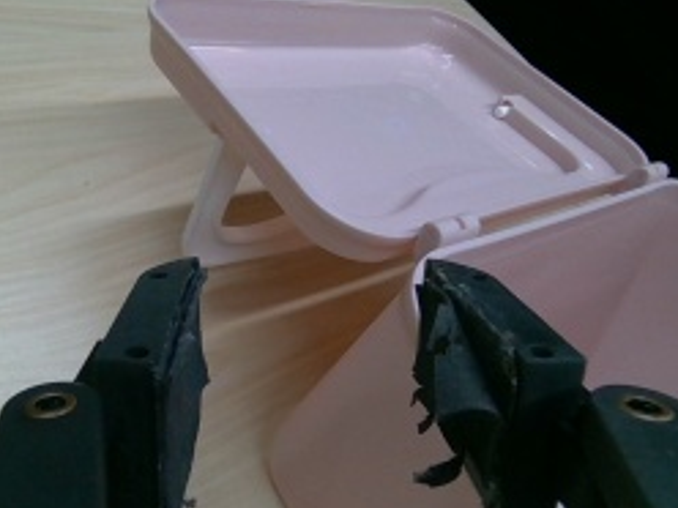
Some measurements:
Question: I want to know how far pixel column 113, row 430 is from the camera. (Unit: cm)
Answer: 7.1

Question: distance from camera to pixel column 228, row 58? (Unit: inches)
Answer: 11.1

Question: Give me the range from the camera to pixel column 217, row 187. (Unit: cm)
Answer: 24.1

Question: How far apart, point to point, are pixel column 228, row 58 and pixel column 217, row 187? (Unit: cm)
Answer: 7.7

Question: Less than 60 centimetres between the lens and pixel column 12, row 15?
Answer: Yes.

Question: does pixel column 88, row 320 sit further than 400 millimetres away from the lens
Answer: No.

